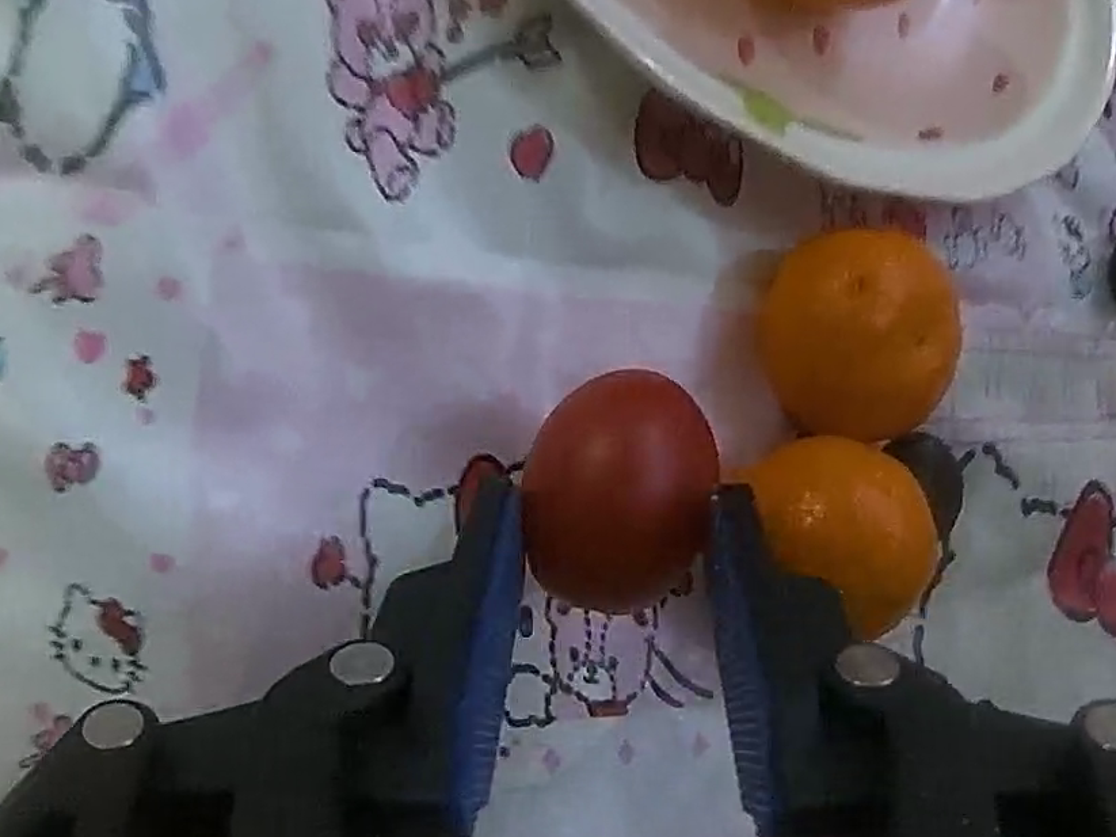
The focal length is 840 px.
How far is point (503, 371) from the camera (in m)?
0.15
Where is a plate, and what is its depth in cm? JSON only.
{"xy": [962, 88], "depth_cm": 20.4}
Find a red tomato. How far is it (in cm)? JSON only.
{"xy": [623, 463], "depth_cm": 12.2}
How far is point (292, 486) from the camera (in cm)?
13.4
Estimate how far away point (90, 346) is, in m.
0.12
